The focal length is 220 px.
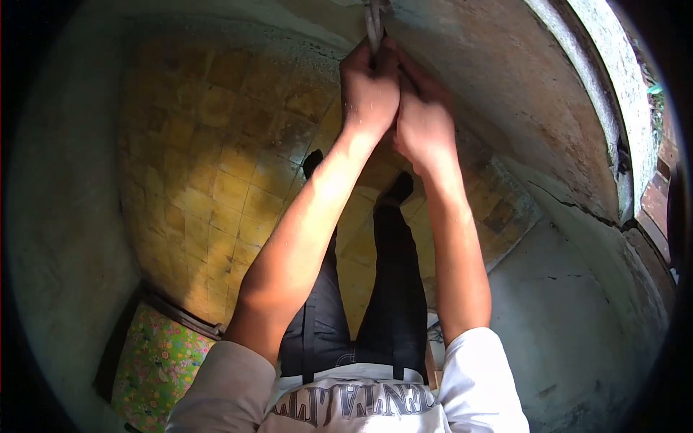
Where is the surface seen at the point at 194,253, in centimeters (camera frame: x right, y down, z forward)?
(-109.1, 25.5, 130.6)

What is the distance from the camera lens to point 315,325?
467mm

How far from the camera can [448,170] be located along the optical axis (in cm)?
19.0

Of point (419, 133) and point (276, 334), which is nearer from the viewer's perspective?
point (419, 133)

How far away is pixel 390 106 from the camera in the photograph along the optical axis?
0.625 ft

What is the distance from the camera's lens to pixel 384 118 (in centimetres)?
19.7

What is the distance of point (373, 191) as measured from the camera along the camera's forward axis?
108.3 centimetres

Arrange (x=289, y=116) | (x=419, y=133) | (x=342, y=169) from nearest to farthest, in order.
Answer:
(x=419, y=133) < (x=342, y=169) < (x=289, y=116)

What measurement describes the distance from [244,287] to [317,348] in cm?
28.0

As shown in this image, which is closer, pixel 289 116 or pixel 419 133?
pixel 419 133

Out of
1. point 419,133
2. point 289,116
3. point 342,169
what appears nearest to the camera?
point 419,133

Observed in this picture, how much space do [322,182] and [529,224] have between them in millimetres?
1527

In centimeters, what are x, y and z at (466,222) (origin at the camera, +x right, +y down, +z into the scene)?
(12.4, 0.5, 20.7)

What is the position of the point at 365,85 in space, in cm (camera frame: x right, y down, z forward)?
(1.7, -12.3, 18.0)

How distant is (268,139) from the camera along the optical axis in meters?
0.90

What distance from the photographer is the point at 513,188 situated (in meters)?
0.98

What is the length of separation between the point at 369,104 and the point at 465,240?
170 mm

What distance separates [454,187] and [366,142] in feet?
0.32

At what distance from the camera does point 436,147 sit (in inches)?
7.25

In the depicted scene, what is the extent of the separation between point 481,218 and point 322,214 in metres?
1.17

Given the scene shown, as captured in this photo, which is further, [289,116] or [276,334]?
[289,116]

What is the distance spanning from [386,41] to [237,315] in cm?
35.5

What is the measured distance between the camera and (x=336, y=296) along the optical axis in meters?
0.59
